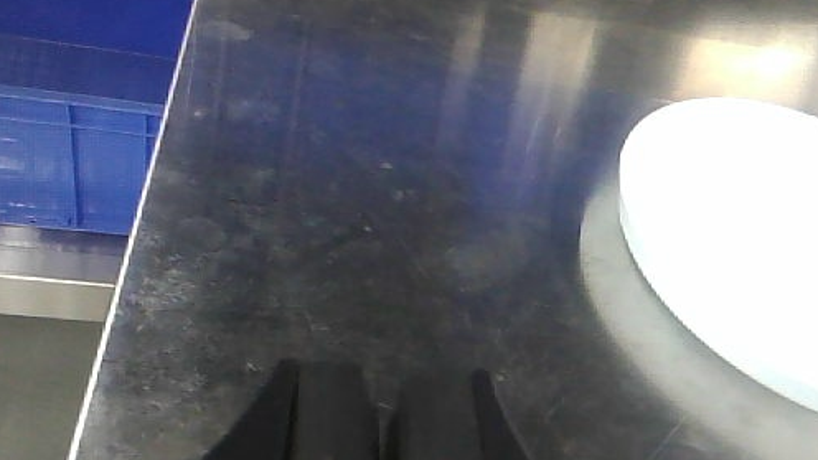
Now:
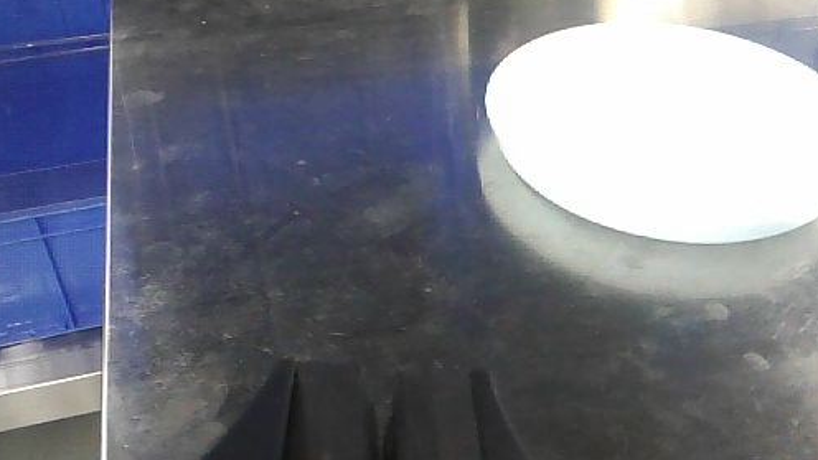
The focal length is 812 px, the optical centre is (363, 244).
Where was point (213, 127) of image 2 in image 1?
[297, 91]
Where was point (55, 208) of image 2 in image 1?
[92, 101]
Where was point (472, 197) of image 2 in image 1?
[574, 271]
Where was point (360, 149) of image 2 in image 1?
[457, 170]
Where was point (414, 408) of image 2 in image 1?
on the gripper
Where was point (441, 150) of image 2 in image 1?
[549, 200]
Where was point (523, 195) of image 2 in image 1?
[633, 287]
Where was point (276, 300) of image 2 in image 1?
[319, 337]
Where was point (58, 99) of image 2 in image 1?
out of view
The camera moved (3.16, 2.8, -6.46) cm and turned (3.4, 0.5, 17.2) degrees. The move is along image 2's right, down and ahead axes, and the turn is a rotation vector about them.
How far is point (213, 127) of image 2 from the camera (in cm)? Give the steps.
Same point in image 1: (297, 91)
Lens distortion: small
Corrected for the turn = (297, 91) rotated by (-3.4, -0.5, -17.2) degrees = (256, 167)
Shift in x = 256 - 213 = 43 px
Pixels from centre = 256 - 363 = -107 px
Depth = (focal length * move right - pixels from centre * move ahead) / shift = (812 * 3.16 - (-107) * (-6.46)) / 43 = (2565.92 - 691.22) / 43 = 1874.7 / 43 = 43.6 cm
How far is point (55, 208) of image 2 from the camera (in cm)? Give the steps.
Same point in image 1: (92, 101)
Lens distortion: small
Corrected for the turn = (92, 101) rotated by (-3.4, -0.5, -17.2) degrees = (63, 236)
Shift in y = 236 - 208 = 28 px
Pixels from centre = 236 - 244 = -8 px
Depth = (focal length * move down - pixels from centre * move ahead) / shift = (812 * 2.8 - (-8) * (-6.46)) / 28 = (2273.6 - 51.68) / 28 = 2221.92 / 28 = 79.4 cm
